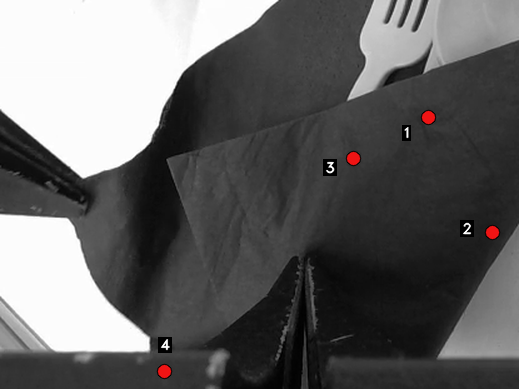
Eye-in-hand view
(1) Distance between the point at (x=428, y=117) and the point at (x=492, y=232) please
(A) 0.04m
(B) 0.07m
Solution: A
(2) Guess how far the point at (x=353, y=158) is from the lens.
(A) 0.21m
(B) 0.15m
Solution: B
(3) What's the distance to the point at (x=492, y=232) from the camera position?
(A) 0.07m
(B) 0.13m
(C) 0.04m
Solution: B
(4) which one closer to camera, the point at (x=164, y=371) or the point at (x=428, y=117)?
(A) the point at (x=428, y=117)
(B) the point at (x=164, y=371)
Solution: B
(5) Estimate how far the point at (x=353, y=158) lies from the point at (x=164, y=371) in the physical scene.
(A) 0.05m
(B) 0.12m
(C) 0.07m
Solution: B
